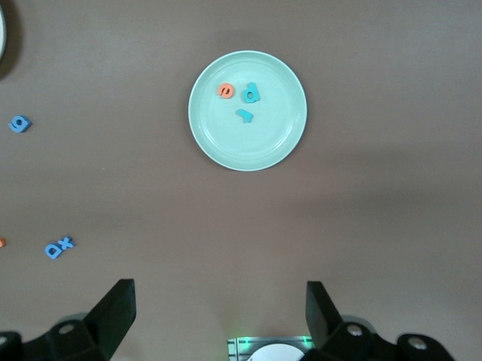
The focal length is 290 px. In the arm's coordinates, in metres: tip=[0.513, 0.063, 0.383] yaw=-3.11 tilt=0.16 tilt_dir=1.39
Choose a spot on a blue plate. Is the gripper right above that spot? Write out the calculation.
Blue plate: pixel (239, 143)
Where the gripper would land: (241, 158)
Error right in the image ≈ -0.003 m
Error up in the image ≈ 0.026 m
Image right, in the arm's axes = (cos(yaw), sin(yaw)) = (cos(-3.11), sin(-3.11)) = (-1.000, -0.032)
Image up, in the arm's axes = (-sin(yaw), cos(yaw)) = (0.032, -1.000)
Move = error right · image right + error up · image up = -0.003 · (-1.000, -0.032) + 0.026 · (0.032, -1.000) = (0.004, -0.026) m
Goal = tip + move = (0.513, 0.063) + (0.004, -0.026) = (0.517, 0.037) m
Distance to move = √(0.004² + (-0.026)²) = 0.026 m
Lined up (within 0.02 m)? 0.026 ≥ 0.02, so no
